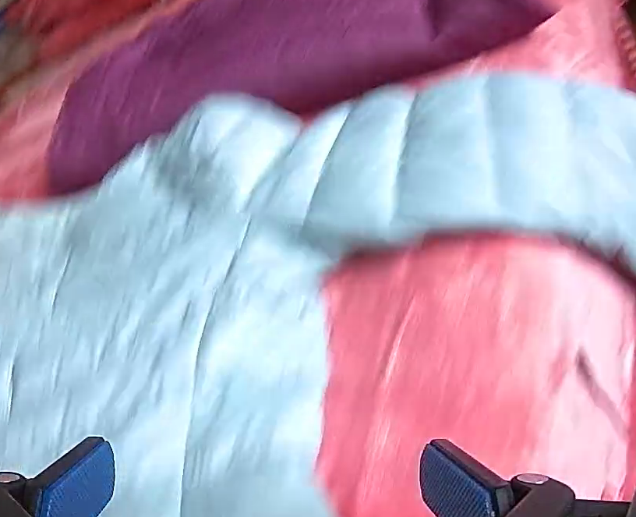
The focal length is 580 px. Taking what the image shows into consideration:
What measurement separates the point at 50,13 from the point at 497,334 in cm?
200.7

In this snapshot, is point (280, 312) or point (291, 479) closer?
point (291, 479)

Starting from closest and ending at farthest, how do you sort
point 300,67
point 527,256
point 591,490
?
1. point 591,490
2. point 527,256
3. point 300,67

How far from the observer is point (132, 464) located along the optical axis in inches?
7.73

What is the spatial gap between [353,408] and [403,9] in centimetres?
32.2

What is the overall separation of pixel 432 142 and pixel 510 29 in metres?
0.152

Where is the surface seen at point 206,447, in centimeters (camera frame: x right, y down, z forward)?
(-4.0, 6.8, 19.7)

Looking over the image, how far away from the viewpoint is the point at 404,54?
39.8cm

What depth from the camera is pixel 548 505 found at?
0.080m

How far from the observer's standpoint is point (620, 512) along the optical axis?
8.1cm

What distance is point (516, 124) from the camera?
0.276 metres

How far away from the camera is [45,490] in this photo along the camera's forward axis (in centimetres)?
8.9

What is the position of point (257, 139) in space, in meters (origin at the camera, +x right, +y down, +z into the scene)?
(-0.035, -0.070, 0.333)

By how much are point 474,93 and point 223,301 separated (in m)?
0.176

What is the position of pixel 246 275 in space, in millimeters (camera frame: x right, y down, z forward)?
(-32, 8, 259)

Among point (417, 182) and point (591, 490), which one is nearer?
point (591, 490)

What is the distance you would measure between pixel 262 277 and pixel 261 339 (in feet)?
0.117

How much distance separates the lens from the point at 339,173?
0.956ft

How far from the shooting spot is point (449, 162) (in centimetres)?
26.7

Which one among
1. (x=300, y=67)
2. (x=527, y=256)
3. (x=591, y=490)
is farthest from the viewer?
(x=300, y=67)

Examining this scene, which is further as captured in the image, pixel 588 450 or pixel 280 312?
pixel 280 312

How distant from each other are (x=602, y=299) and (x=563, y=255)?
0.026 m

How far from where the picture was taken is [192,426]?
8.05 inches
